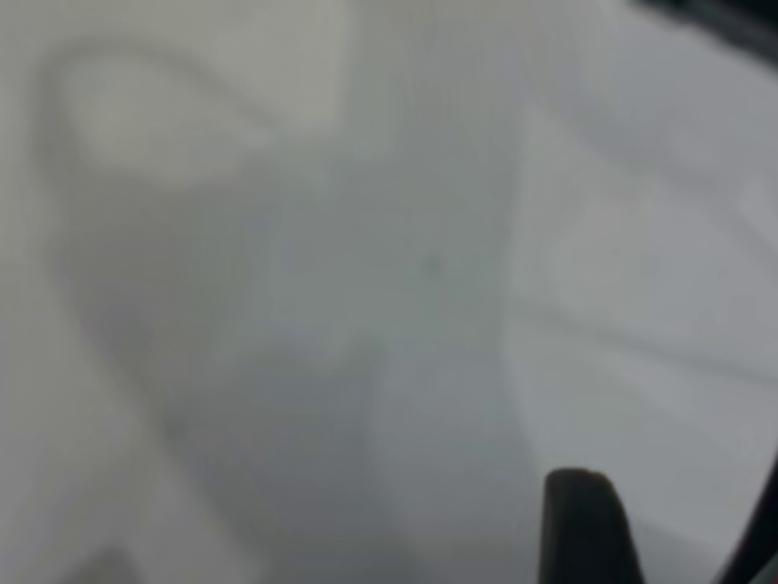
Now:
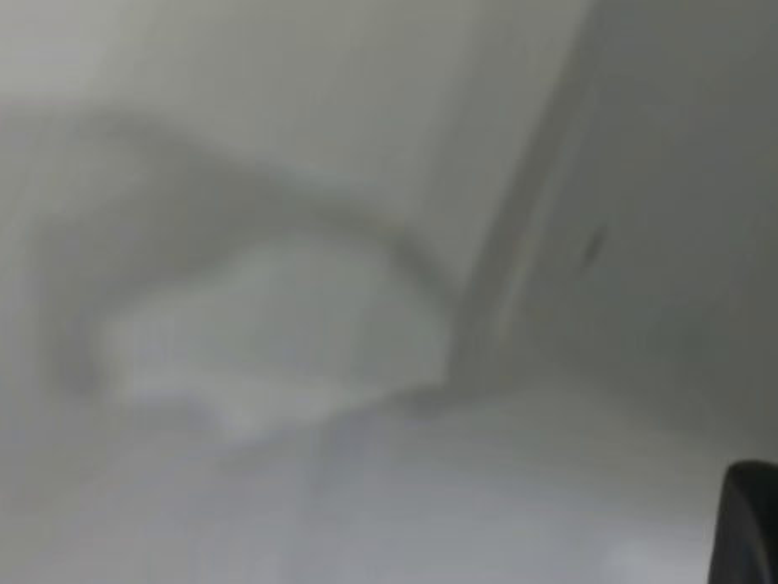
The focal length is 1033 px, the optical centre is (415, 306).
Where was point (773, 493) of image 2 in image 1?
on the gripper
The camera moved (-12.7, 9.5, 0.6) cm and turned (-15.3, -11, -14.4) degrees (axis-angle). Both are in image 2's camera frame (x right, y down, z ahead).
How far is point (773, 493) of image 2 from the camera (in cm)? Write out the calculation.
In image 1: it moves with the camera, so can't triangulate
Depth by eye ≈ 11.6 cm
